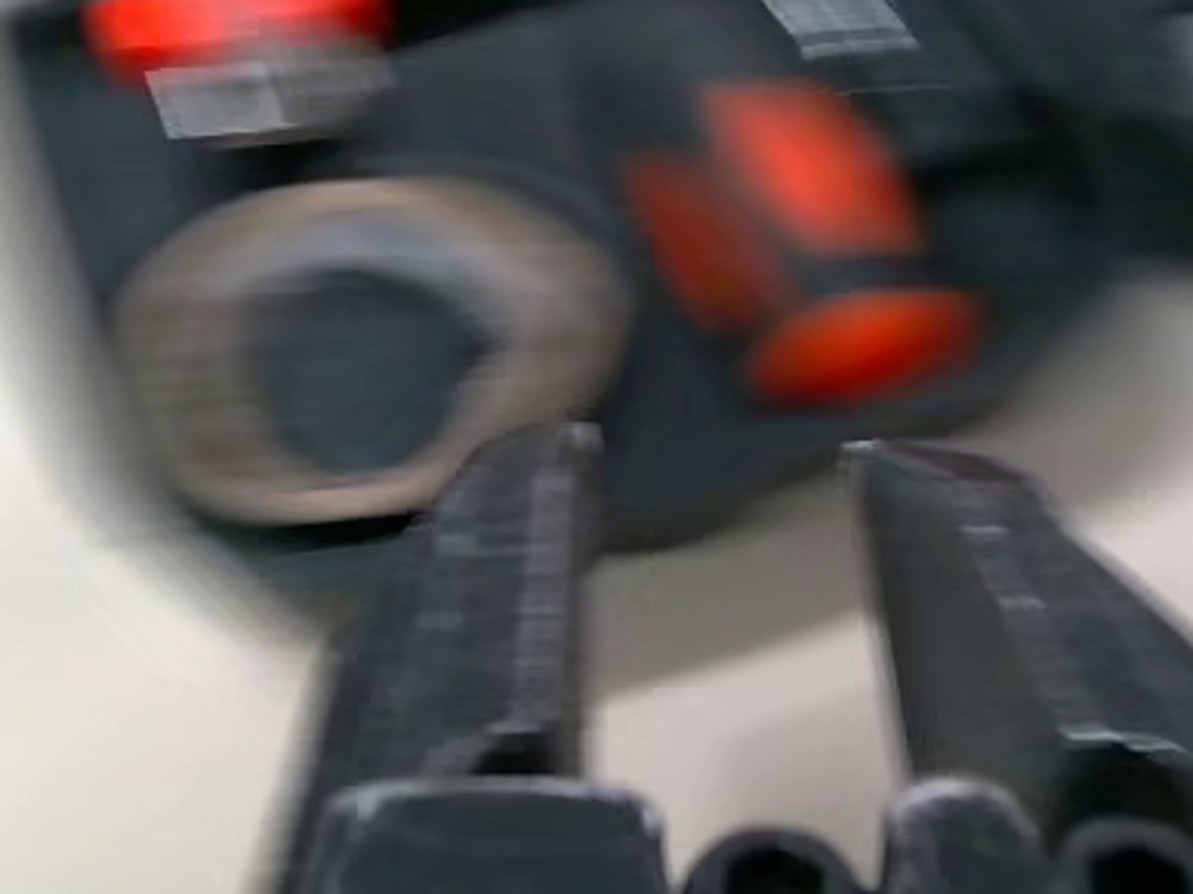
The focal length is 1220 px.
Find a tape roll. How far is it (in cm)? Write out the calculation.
Position in the image: (349, 362)
Edges: (124, 369), (627, 327)
Size in pixels = √((627 − 124)² + (369 − 327)²) = 505 px
Real size ≈ 6.3 cm
Depth = focal length × real size ÷ size in pixels = 1220 × 6.3 ÷ 505 = 15.2 cm
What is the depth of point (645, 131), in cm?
17.3
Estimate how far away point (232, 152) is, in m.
0.174
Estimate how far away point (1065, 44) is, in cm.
17.7
